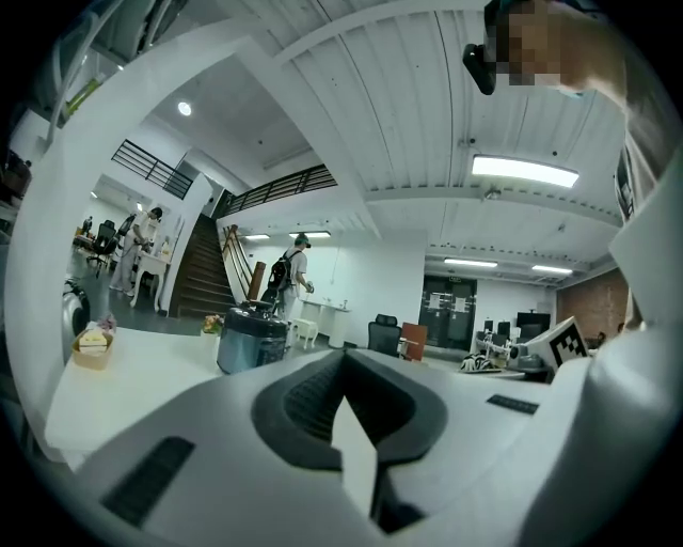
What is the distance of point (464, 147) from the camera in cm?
121.0

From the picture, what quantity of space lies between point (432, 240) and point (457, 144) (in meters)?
2.407

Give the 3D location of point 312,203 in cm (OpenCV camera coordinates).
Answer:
(-56.8, -132.0, 294.8)

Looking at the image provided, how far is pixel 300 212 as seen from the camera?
3.209m

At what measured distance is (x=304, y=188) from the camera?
328.6cm

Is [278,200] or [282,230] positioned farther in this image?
[282,230]

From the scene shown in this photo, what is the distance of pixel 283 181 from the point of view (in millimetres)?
3831

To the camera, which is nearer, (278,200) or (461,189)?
(461,189)

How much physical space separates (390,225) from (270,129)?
5116mm

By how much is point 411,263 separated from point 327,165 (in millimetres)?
2371

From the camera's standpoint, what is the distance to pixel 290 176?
373.8 cm

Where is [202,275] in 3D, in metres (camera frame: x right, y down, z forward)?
(-2.982, 0.076, 2.811)

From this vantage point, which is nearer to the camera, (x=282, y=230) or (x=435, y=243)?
(x=435, y=243)

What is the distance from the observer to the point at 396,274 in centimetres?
315.3

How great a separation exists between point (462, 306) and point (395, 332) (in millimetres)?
3825

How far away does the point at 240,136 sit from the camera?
422.0cm

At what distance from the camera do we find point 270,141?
4532mm

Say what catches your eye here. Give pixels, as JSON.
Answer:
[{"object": "table", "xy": [144, 374]}]
